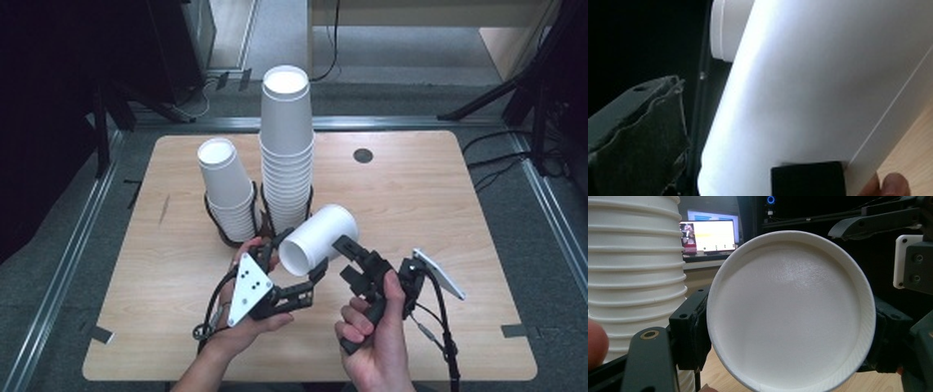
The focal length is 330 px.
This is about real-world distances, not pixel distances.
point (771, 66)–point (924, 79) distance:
4.7 cm.
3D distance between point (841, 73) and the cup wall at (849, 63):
0.4 cm.
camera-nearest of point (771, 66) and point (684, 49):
Point (771, 66).
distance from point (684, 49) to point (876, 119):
129.3 cm.
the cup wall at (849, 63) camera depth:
9.2 cm.
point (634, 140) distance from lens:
7.3 cm.
